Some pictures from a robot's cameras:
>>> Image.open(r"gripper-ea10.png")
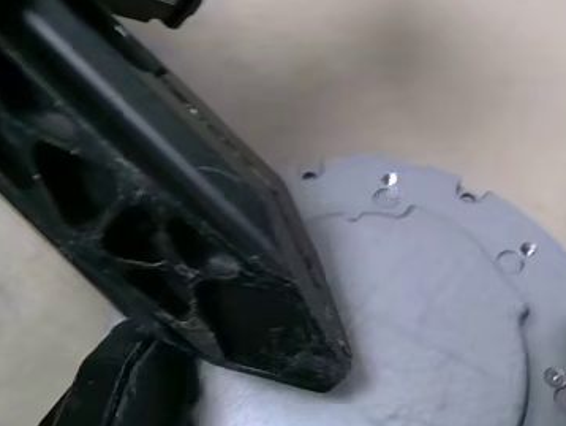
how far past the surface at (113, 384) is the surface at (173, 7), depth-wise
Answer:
Roughly 2.1 inches farther from the camera.
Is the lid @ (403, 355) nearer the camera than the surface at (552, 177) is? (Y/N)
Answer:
Y
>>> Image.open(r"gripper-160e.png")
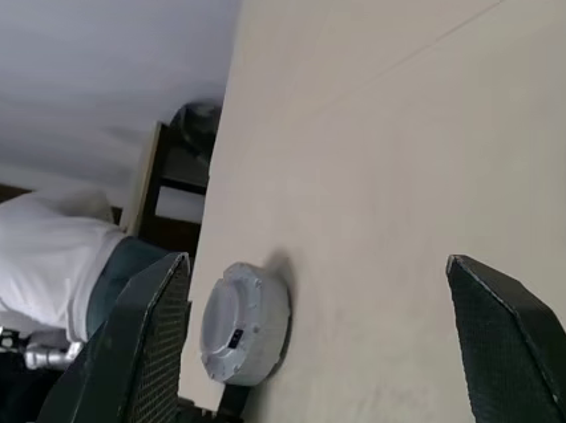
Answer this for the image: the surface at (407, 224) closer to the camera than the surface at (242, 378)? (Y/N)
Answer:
Y
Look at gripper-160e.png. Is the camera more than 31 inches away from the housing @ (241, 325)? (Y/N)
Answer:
N
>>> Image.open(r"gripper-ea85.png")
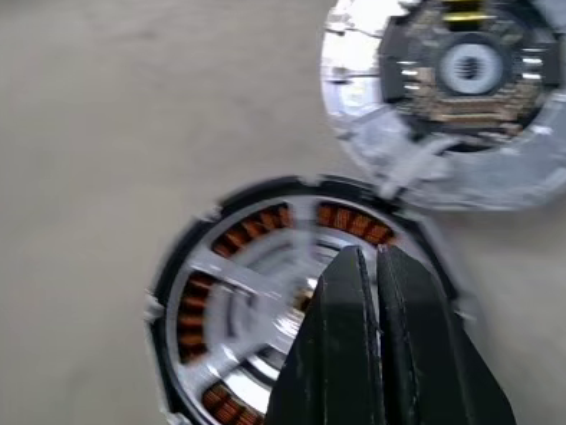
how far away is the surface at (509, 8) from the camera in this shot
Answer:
I'd estimate 5.9 inches.
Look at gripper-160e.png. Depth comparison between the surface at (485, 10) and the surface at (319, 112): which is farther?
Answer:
The surface at (319, 112), it's more distant.
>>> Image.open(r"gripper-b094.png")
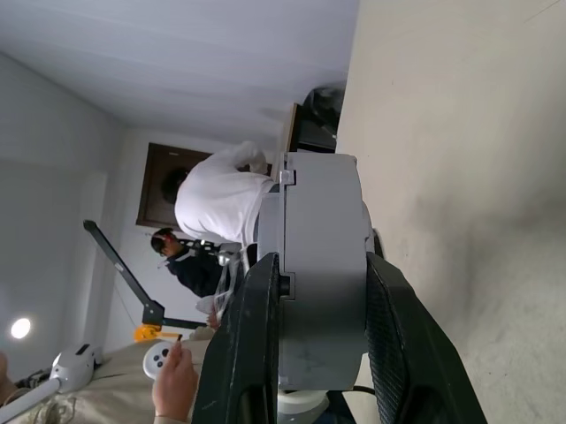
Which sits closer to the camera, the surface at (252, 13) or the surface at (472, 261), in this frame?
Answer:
The surface at (472, 261), it seems.
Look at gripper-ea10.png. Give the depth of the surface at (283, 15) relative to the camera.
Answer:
Depth: 6.9 inches.
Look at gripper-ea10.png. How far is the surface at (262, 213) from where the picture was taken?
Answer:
That's 3.2 inches.
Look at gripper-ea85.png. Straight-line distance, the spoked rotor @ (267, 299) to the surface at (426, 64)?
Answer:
Close to 3.1 inches.
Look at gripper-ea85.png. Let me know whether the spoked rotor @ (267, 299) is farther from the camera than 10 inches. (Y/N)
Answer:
N
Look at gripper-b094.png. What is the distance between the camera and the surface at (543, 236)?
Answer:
Estimated at 6.8 inches.
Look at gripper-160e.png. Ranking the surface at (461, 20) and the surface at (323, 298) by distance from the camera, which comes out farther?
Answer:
the surface at (323, 298)
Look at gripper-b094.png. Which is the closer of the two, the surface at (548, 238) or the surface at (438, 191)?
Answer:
That's the surface at (548, 238).
